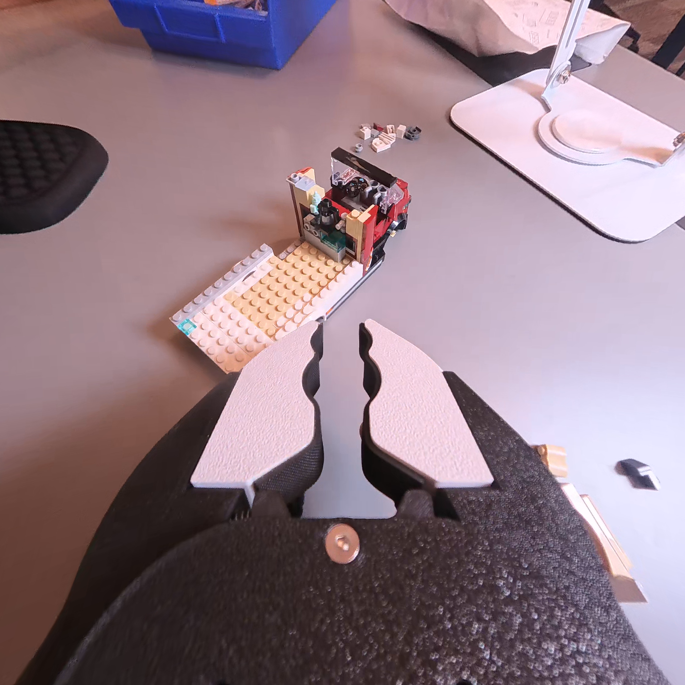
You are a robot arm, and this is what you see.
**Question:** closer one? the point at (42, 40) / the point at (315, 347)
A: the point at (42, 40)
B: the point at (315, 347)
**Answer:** B

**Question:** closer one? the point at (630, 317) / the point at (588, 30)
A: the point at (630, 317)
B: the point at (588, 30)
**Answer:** A

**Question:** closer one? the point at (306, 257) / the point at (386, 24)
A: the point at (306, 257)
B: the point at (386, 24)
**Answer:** A

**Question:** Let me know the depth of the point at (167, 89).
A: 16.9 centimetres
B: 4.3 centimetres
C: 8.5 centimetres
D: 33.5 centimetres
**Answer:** D

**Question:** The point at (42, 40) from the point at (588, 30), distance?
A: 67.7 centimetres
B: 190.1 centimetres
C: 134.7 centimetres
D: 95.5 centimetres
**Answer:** A

